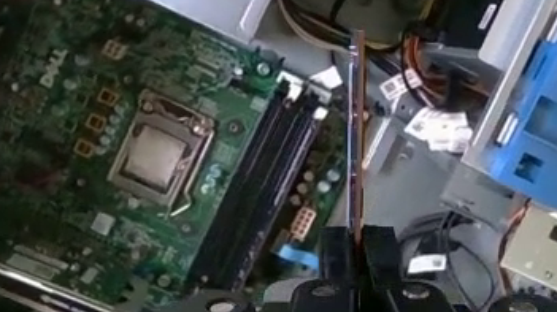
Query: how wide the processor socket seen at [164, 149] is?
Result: 4.9 centimeters.
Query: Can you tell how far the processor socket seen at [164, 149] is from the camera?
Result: 40.8 centimeters.
